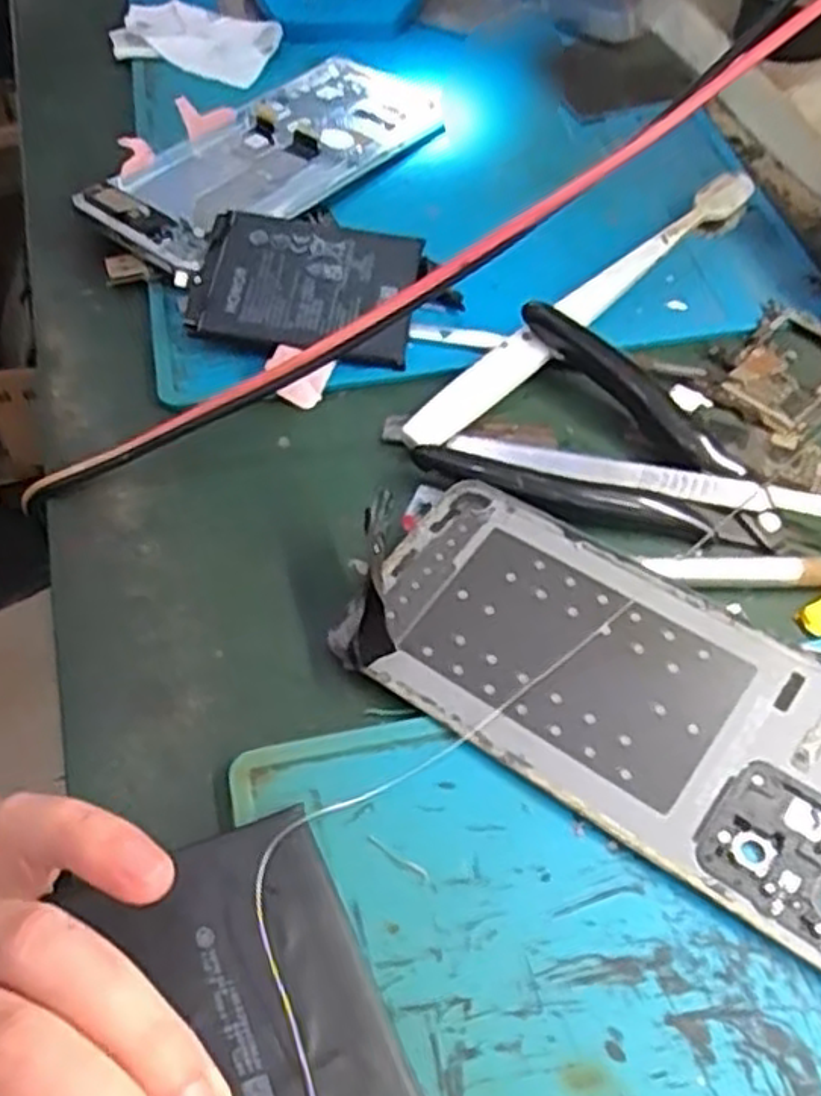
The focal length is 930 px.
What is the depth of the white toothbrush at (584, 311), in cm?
32.7
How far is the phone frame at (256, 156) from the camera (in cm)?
39.6
